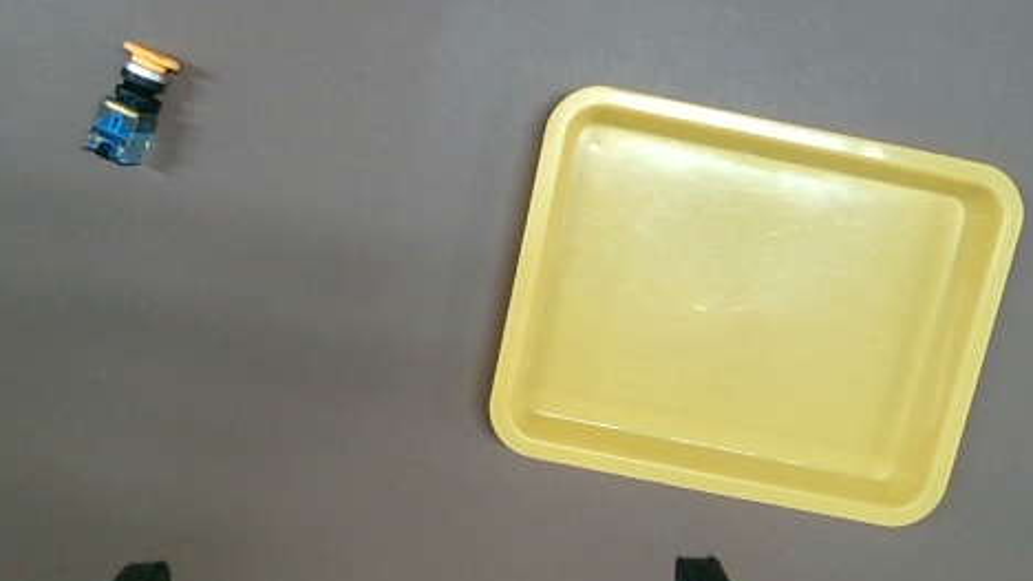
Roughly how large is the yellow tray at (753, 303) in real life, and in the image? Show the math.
True span ~ 33.2 cm
Edge pixels: (520, 262), (983, 355)
Span in pixels = sqrt((983 - 520)**2 + (355 - 262)**2) = 472 px
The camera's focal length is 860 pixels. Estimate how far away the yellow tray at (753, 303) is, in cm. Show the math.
Depth = focal length * true span / span in pixels = 860 * 33.2 / 472 = 60.5 cm
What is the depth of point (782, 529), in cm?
64.1
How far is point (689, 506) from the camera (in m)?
0.640
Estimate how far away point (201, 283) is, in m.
0.624
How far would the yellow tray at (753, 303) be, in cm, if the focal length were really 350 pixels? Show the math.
Depth = focal length * true span / span in pixels = 350 * 33.2 / 472 = 24.6 cm
